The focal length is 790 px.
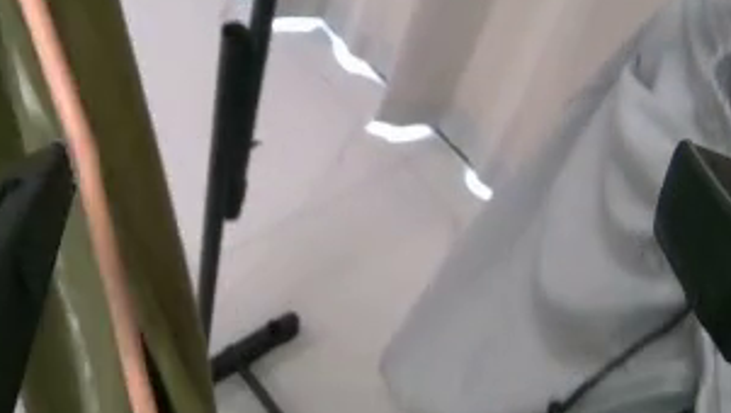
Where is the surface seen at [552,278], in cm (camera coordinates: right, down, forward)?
(13.2, 5.0, 56.8)

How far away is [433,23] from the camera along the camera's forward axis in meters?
1.501

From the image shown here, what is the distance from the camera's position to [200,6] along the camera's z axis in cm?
183.1

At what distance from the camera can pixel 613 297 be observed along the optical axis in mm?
484

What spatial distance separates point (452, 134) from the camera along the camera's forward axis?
1714 mm

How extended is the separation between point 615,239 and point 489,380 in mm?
196

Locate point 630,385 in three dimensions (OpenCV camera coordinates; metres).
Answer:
(0.144, 0.097, 0.439)

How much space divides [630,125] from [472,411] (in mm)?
279

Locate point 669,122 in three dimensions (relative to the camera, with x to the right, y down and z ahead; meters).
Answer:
(0.177, -0.049, 0.470)

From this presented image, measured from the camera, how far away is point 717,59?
434 mm

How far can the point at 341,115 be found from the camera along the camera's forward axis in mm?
1727

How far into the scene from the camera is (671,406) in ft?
1.362

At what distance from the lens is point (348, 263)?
4.933 ft

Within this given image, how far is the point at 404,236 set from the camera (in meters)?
1.570

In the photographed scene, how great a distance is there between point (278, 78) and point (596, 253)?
1.318m

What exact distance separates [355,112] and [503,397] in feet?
3.920
